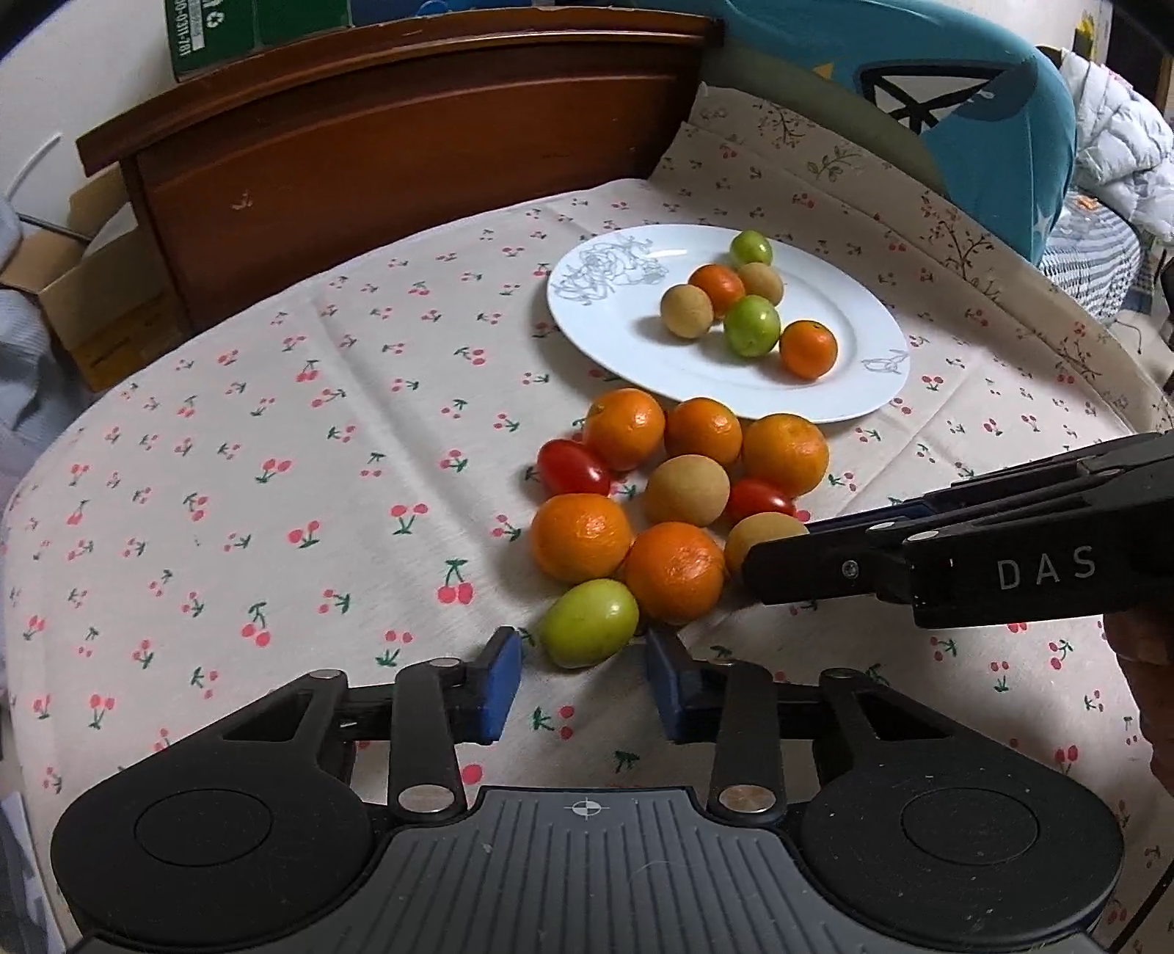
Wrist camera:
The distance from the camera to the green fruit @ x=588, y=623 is 15.8 centimeters.
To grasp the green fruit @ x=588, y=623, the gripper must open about 3.1 centimeters.
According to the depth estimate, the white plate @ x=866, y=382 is 24.5 centimeters from the camera.
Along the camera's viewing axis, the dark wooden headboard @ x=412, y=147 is 31.0 centimeters out.
